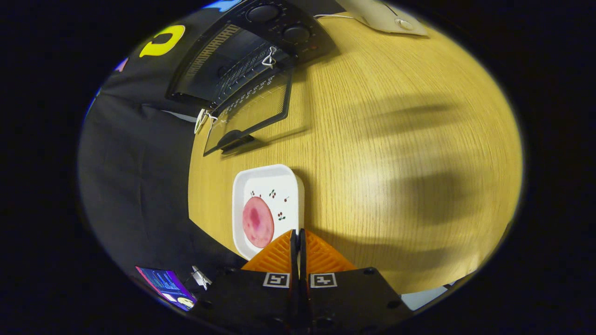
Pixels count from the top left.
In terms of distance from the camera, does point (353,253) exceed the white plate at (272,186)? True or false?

False

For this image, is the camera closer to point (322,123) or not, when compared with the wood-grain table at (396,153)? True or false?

False

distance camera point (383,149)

12.9 cm

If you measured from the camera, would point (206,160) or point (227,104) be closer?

Point (227,104)

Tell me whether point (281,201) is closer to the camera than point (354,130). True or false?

False

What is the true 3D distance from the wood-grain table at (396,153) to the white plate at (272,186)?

14.9 cm

